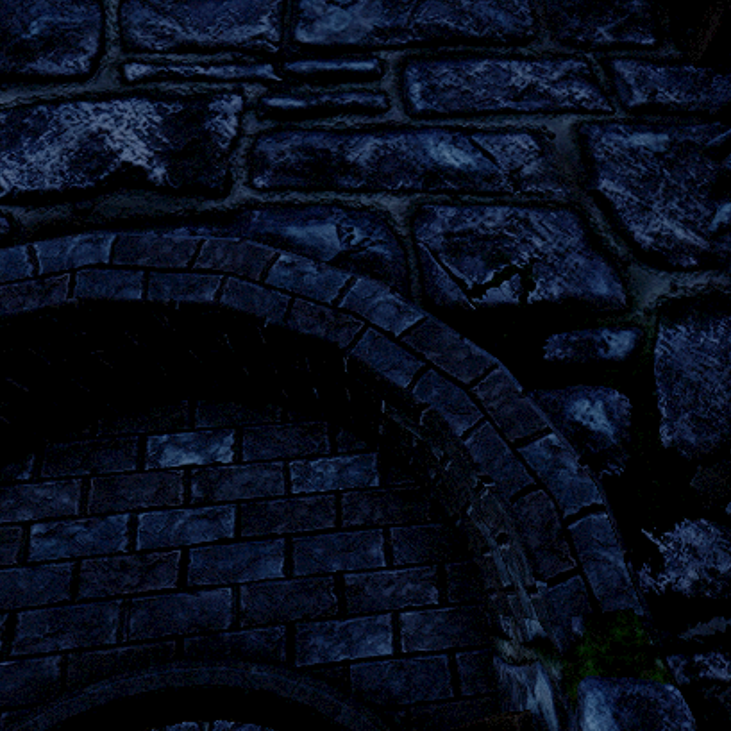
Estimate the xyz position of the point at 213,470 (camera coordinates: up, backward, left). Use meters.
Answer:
(-0.52, -2.93, 0.74)

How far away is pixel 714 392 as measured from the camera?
200 centimetres

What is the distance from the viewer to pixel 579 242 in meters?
2.24

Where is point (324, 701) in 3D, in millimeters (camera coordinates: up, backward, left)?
(-1384, -2447, 158)

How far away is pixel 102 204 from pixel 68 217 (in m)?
0.13

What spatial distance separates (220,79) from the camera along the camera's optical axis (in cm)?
255

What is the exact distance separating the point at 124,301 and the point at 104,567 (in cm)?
139

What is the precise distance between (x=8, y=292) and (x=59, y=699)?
1661mm

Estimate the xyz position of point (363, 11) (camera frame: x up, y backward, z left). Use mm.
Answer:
(1723, -2727, 2)

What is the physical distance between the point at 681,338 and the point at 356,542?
172 cm

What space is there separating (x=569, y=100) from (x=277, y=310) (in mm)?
1686

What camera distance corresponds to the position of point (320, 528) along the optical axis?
9.27 ft

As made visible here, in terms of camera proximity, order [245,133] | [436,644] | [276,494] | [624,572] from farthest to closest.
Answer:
[276,494] > [436,644] > [245,133] > [624,572]

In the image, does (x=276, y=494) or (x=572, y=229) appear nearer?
(x=572, y=229)

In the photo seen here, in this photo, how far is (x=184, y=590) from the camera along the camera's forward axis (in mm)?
2736

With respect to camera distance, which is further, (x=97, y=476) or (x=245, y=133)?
(x=97, y=476)

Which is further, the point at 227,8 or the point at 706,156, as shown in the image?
the point at 227,8

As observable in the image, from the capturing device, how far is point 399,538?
2.80 meters

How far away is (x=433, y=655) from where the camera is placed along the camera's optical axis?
8.58ft

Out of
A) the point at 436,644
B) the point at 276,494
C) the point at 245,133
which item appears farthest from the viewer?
the point at 276,494

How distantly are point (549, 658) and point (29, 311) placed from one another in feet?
6.73

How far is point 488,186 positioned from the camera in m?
2.34

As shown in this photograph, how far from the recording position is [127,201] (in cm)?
231
